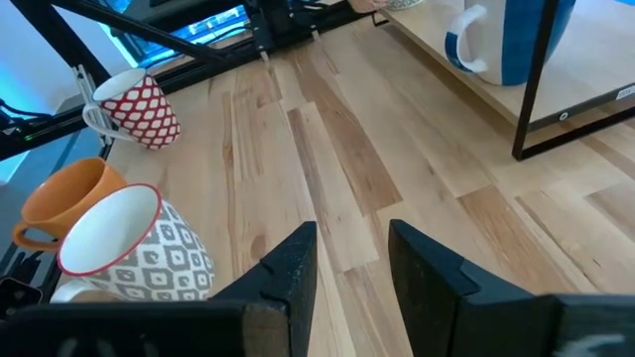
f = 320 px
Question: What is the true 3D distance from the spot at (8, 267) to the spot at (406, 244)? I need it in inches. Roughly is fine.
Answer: 18in

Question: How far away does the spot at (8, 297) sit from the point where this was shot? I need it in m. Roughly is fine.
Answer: 0.32m

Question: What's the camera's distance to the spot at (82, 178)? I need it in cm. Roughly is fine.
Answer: 35cm

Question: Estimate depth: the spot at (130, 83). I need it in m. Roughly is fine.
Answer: 0.47m

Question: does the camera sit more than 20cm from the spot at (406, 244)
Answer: no

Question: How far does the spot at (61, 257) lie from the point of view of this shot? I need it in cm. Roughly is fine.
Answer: 24cm

